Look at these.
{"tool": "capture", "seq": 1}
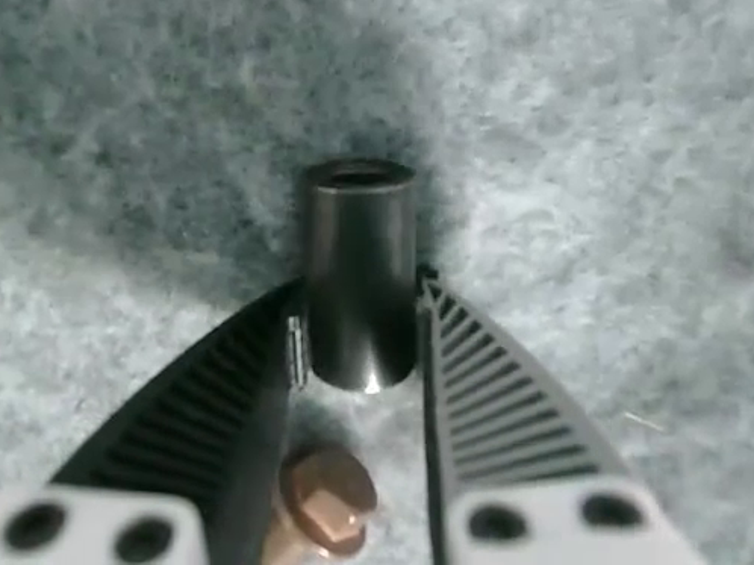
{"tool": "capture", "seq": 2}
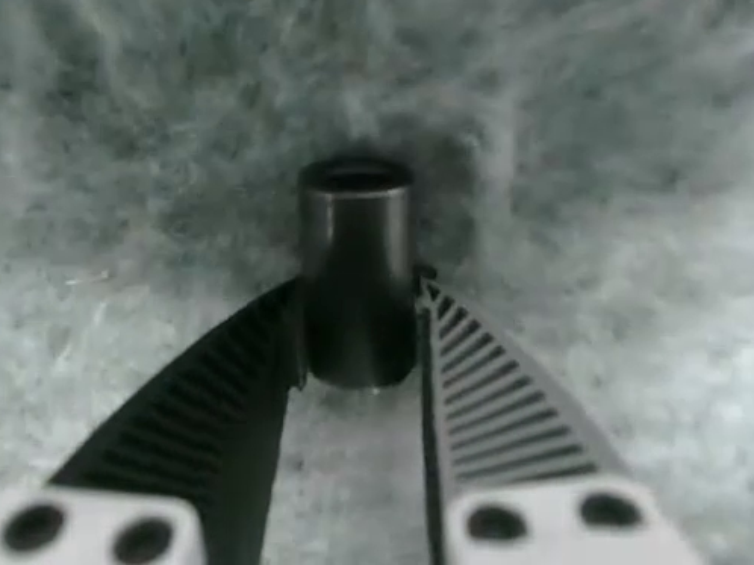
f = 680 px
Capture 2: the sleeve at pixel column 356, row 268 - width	1.8 cm.
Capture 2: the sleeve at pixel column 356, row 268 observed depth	10.5 cm.
